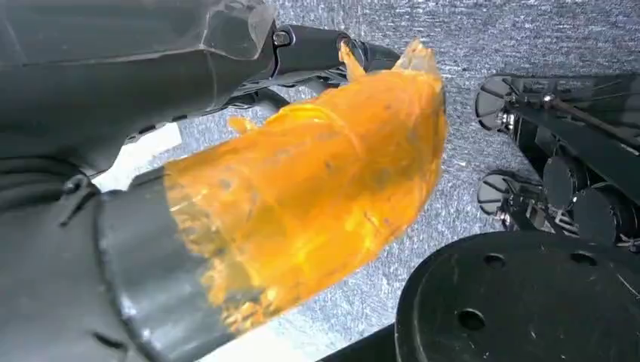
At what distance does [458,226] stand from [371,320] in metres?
0.560

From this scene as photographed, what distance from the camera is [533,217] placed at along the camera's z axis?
0.611m

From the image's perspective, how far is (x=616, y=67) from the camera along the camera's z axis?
47.7cm

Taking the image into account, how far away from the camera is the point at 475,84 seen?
60.8 centimetres

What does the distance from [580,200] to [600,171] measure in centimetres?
3.7

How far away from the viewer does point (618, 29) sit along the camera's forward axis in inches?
17.97

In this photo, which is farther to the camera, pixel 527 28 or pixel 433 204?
pixel 433 204

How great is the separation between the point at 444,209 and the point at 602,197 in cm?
50.2

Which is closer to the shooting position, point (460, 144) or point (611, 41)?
point (611, 41)

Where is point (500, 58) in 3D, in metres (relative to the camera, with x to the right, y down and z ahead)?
(0.306, -0.219, 0.562)

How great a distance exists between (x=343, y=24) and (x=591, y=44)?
44.8 centimetres

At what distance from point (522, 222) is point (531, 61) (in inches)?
11.47

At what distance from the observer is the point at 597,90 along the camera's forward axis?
485 mm

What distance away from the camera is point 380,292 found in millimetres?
1055

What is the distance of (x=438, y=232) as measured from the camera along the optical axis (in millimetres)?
815

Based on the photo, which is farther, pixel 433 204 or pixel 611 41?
pixel 433 204

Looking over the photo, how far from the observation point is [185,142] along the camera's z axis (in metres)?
1.283

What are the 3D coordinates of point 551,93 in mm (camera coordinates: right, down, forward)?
(361, -144, 511)

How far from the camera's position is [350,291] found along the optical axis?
1.147m

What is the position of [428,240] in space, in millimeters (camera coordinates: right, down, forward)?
(268, 152, 843)

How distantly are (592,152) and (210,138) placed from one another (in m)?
1.099
